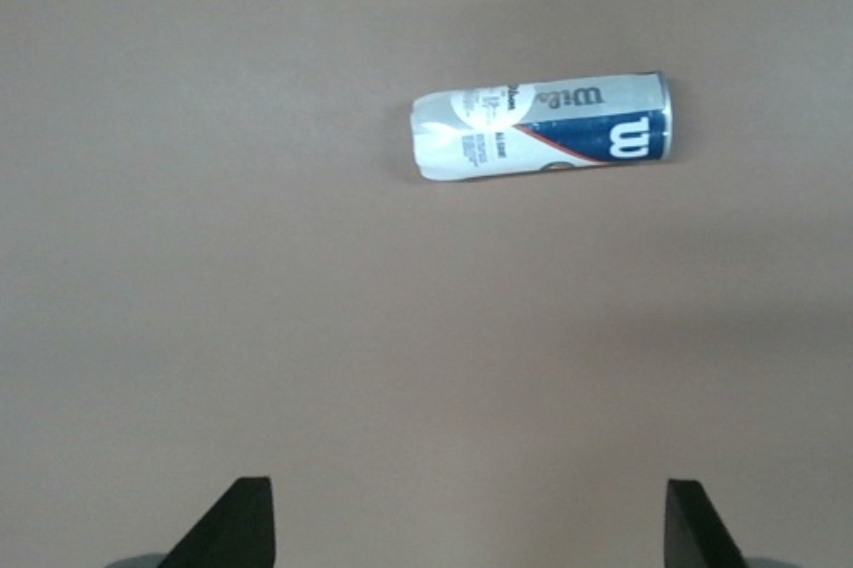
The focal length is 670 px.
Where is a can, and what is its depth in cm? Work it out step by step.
Location: (583, 121)
Edge pixels: (414, 139), (671, 114)
Apparent span = sqrt((671 - 414)^2 + (139 - 114)^2) = 258 px
Real span: about 20.9 cm
Depth = focal length * real span / apparent span = 670 * 20.9 / 258 = 54.3 cm
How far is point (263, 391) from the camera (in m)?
0.66
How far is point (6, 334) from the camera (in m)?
0.65
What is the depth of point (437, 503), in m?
0.67
